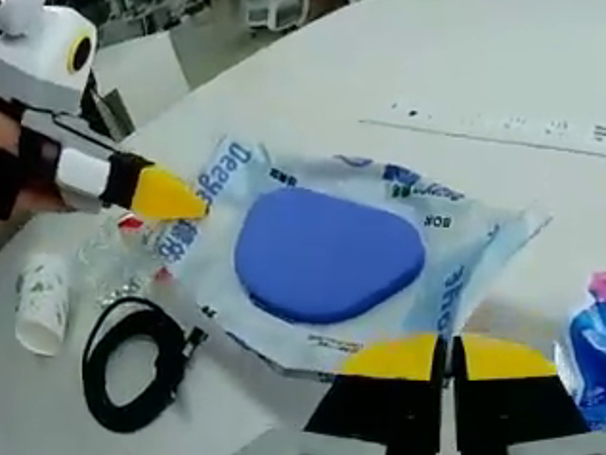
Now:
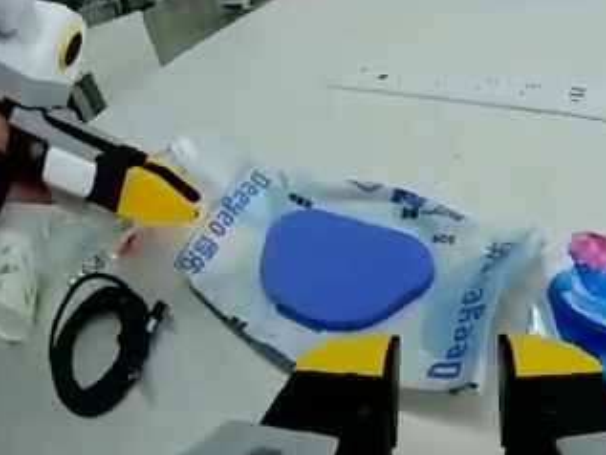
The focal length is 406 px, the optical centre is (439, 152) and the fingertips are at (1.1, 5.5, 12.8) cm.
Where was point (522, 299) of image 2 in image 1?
[547, 337]
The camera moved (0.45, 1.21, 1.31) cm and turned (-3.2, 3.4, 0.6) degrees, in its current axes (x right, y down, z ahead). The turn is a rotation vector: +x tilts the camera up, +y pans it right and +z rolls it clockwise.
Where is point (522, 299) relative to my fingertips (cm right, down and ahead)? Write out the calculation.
In image 1: (547, 337)
Lens distortion: too large to triangulate
Depth by eye ~ 16.8 cm
Right of the camera ~ 3.7 cm
Down from the camera ~ 6.5 cm
Offset = (right, down, depth) - fingertips = (3.7, 6.5, 16.8) - (1.1, 5.5, 12.8) = (2.6, 1.0, 4.0) cm
If I closed now, would that point be between the fingertips? no
